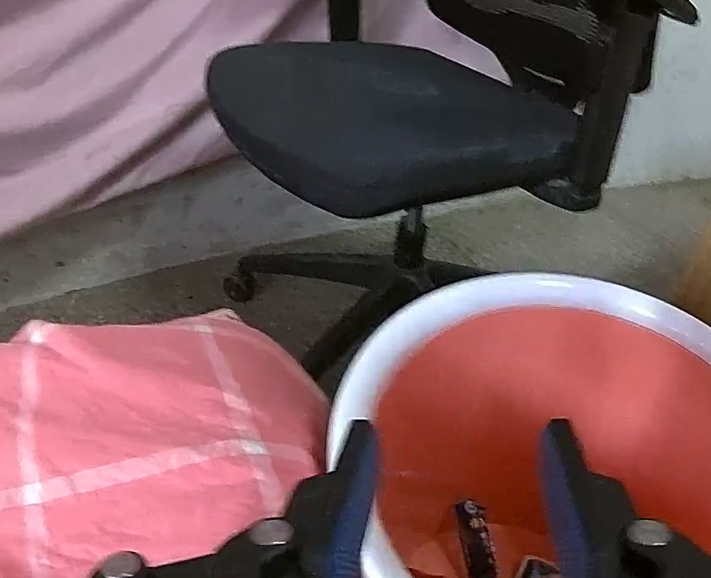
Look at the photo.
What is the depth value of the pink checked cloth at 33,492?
17.4 centimetres from the camera.

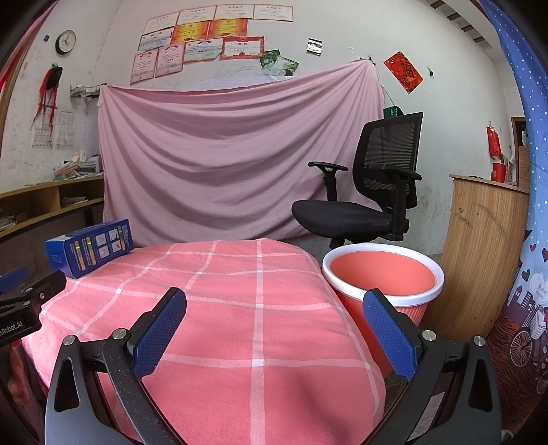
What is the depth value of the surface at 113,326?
17.4 centimetres from the camera.

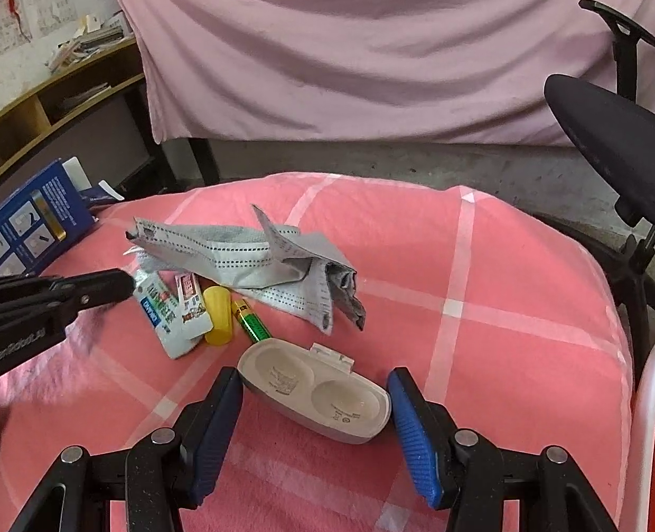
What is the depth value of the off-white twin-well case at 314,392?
11.0 centimetres from the camera.

